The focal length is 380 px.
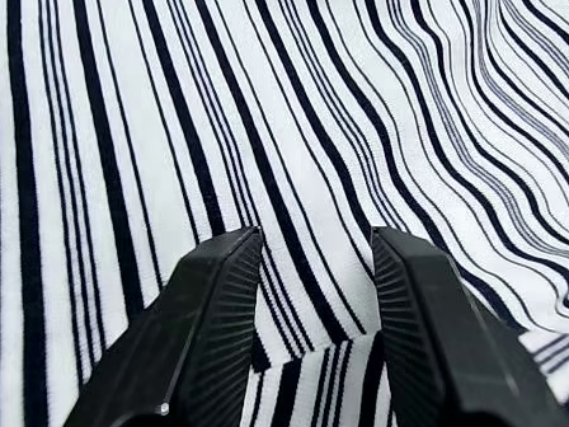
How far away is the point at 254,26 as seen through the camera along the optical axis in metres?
0.161

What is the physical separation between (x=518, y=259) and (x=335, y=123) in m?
0.076

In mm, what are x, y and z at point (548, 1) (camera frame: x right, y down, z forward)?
(132, -106, 181)

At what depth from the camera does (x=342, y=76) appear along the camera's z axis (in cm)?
15.2

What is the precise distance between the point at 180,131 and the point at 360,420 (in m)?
0.100

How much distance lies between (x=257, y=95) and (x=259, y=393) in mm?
98

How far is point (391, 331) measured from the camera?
7.4 cm

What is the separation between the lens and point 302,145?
13.1 centimetres

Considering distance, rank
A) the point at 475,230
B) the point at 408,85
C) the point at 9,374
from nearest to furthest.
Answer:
the point at 9,374 → the point at 475,230 → the point at 408,85

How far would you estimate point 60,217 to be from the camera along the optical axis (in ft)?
0.368

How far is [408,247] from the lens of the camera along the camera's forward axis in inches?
2.97

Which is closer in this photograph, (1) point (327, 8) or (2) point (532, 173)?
(2) point (532, 173)

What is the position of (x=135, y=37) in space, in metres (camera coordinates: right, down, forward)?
(-0.055, -0.065, 0.149)

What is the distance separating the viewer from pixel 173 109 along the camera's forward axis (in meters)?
0.133

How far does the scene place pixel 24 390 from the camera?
92 mm

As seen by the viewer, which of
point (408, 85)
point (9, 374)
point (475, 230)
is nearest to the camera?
point (9, 374)

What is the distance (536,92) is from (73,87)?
0.178 m

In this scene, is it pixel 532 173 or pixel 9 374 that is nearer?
pixel 9 374

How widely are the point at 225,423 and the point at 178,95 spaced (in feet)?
0.344

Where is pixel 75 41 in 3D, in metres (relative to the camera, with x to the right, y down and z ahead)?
(-0.075, -0.063, 0.148)

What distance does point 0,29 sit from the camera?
0.145m

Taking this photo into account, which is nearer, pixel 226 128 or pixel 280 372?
pixel 280 372

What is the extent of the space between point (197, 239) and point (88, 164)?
0.040m
